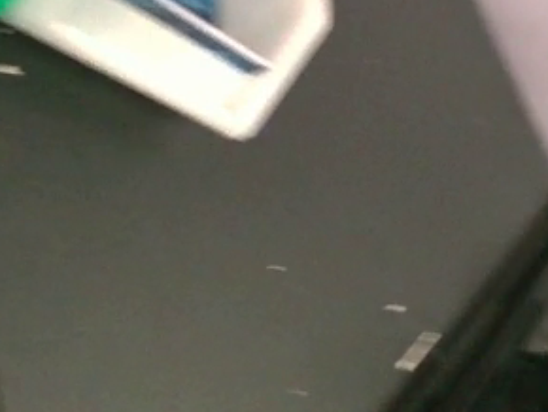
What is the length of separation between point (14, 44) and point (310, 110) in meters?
0.186

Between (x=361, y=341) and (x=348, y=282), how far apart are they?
32 mm

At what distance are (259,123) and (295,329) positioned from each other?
0.109 metres

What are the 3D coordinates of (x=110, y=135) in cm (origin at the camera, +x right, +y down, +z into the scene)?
(-7.1, -3.1, 32.3)

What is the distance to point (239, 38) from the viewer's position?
1.229ft

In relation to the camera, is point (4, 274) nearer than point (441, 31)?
Yes

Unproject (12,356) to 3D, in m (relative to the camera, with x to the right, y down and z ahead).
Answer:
(-0.092, 0.052, 0.266)

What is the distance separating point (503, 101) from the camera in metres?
0.645

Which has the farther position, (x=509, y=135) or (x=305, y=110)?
(x=509, y=135)

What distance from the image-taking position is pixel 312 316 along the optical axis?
385 millimetres

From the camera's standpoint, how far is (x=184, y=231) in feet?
1.110

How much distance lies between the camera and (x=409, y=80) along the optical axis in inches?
20.95

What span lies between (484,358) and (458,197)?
0.113 metres

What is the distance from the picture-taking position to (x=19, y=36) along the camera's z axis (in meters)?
0.303

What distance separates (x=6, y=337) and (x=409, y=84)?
353 mm

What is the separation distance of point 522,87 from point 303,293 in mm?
436

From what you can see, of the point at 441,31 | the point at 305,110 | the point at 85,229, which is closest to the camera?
the point at 85,229

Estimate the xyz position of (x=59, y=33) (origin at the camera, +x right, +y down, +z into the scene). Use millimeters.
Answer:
(-81, -66, 278)

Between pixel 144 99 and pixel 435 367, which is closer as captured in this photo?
pixel 144 99

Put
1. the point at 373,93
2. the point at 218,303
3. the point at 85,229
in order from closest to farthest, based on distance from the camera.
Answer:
the point at 85,229 → the point at 218,303 → the point at 373,93

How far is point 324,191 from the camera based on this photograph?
421 mm

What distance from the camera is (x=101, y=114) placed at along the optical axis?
1.058ft

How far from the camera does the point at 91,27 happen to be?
283mm
